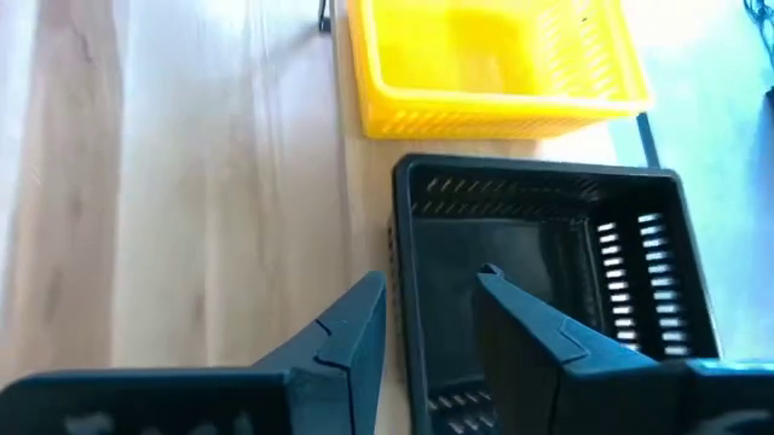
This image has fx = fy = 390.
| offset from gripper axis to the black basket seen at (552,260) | Right: 4 in / down: 3 in. |
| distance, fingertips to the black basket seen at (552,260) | 8 in. |
